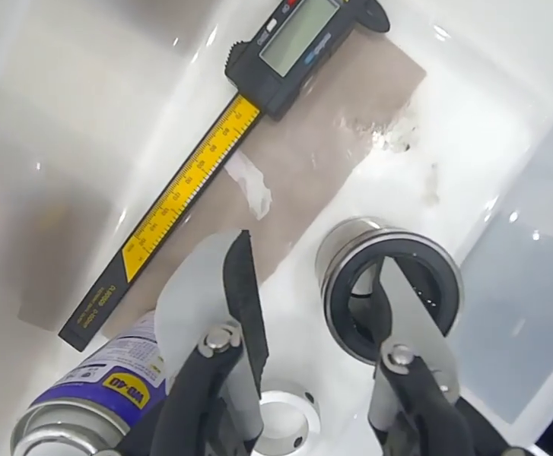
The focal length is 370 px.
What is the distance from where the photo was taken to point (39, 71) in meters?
0.12

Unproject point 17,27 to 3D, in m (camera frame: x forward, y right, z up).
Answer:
(0.103, -0.067, 0.052)

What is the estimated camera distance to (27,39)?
0.11 metres

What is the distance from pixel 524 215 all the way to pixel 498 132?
0.155 feet

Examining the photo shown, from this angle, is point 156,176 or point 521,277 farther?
point 156,176

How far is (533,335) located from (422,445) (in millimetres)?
83

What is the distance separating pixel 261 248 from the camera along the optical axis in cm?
19.8

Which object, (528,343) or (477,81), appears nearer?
(528,343)

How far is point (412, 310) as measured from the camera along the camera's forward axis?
10.3 cm

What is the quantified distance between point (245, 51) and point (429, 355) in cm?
15.1

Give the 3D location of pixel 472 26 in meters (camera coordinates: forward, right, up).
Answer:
(0.180, 0.098, 0.103)

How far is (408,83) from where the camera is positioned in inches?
7.24

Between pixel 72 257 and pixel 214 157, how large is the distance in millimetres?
91

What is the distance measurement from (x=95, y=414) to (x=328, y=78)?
0.17m

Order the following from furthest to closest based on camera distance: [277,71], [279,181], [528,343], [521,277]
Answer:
1. [279,181]
2. [277,71]
3. [521,277]
4. [528,343]

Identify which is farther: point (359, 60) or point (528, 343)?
point (359, 60)

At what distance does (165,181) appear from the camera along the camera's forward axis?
0.20 m

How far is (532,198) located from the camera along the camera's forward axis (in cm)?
16.5

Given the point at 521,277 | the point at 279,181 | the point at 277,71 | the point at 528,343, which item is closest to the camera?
the point at 528,343

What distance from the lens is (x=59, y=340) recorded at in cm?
21.1

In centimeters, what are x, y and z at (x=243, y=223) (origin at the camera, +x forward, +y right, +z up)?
(19.7, -1.7, 0.2)

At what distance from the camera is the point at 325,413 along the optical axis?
8.07 inches

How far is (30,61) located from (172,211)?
3.56 inches
